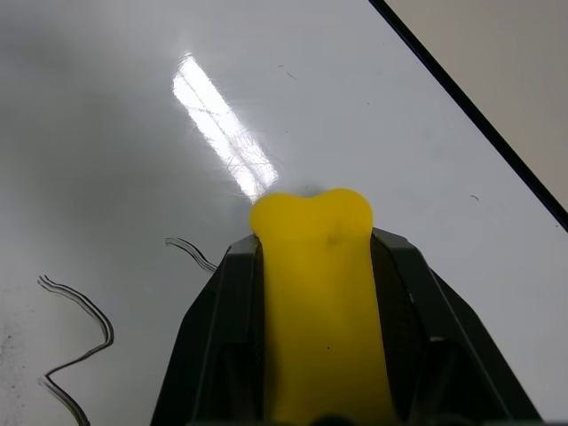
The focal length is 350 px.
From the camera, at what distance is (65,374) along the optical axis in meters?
0.098

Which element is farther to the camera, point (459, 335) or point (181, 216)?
point (181, 216)

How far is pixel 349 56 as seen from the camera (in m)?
0.131

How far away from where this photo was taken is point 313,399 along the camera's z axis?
75mm

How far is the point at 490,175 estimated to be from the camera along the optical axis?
125 millimetres

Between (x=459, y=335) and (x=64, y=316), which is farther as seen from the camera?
(x=64, y=316)

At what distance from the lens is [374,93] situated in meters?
0.129

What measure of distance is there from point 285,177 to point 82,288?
0.238 feet

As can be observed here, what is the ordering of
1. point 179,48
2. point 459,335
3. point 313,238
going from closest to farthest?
point 459,335 < point 313,238 < point 179,48

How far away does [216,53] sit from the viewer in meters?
0.127

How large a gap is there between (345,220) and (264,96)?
59 mm

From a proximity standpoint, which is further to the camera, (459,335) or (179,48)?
(179,48)

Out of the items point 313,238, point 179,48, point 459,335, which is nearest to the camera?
point 459,335

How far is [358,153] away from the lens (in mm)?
125

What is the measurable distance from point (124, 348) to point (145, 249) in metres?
0.029

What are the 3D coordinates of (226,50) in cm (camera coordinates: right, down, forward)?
(-1.9, -6.0, 12.8)

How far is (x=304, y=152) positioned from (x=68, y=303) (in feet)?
0.291

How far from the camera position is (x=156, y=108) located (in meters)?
0.123

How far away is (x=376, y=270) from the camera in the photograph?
0.086m

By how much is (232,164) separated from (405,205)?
6.2 cm

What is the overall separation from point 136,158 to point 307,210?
0.063 m

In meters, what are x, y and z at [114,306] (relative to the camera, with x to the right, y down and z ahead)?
(-0.049, 0.028, 0.104)

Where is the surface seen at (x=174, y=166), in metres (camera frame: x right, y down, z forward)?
(-0.036, -0.016, 0.118)
